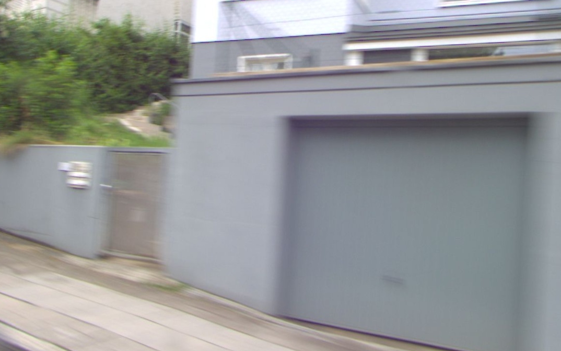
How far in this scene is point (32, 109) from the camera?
8639 mm

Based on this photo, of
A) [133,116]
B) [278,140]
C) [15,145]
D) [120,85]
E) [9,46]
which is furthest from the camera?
[120,85]

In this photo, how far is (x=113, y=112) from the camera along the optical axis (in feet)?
46.3

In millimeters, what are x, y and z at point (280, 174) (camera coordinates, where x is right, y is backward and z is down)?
(-4, -5766, -8)

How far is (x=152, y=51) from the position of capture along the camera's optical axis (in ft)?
51.0

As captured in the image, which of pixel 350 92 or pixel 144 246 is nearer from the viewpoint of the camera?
pixel 350 92

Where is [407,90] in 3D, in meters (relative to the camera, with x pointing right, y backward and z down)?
(1.25, -5.12, -0.81)

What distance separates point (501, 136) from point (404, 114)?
36.1 inches

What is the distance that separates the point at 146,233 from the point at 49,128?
3001 mm

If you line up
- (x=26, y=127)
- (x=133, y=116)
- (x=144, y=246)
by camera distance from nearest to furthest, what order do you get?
(x=144, y=246), (x=26, y=127), (x=133, y=116)

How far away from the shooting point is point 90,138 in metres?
9.94

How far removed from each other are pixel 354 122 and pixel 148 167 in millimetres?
2829

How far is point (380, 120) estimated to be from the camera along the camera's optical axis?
5.37m

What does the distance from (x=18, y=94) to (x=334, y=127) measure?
6.03 meters

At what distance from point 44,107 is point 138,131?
310 cm

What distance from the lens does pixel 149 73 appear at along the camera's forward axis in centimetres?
1523

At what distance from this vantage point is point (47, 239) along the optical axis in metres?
7.60

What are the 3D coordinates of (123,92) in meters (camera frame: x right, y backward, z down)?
(-4.37, -14.27, -2.20)

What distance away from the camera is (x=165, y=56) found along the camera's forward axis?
16.3 meters

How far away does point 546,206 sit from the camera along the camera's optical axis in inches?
177

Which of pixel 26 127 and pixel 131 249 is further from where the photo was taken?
pixel 26 127

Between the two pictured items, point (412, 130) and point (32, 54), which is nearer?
point (412, 130)

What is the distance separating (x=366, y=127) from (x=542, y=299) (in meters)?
2.31
